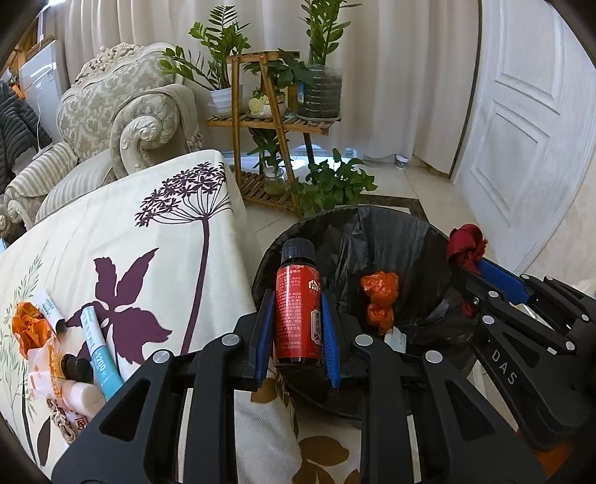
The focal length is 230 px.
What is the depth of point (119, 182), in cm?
27.7
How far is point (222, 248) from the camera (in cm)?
17.4
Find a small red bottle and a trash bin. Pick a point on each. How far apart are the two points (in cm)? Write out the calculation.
Small red bottle: at (298, 340), depth ≈ 9.3 cm
Trash bin: at (358, 241), depth ≈ 31.0 cm
Difference in the image plane ≈ 9.3 cm
Depth difference = 31.0 - 9.3 = 21.7 cm
Straight-line distance = √(difference in the image plane² + depth difference²) = √(9.3² + 21.7²) = 23.6 cm
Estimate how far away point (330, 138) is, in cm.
141.4
